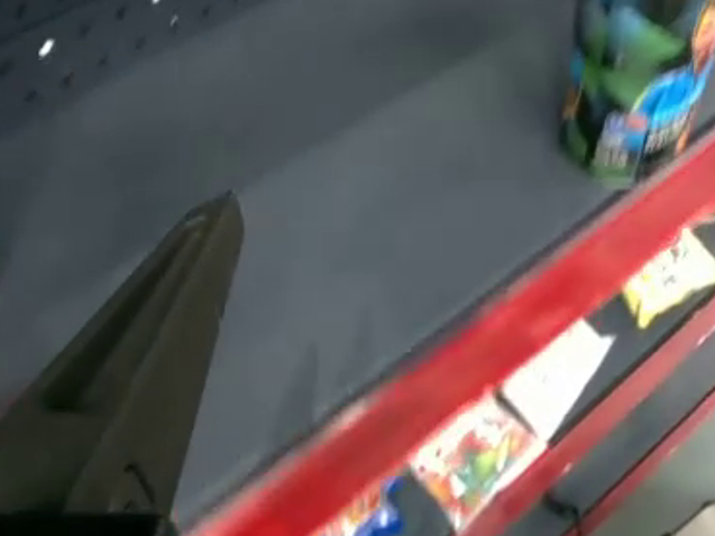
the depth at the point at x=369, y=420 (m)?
0.278 metres
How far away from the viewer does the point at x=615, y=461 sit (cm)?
106.0 centimetres
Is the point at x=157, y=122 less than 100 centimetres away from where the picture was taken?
Yes
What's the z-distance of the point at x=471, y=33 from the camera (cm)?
41.1 centimetres
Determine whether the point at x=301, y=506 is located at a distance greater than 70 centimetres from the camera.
No
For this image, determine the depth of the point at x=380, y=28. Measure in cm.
43.0 centimetres
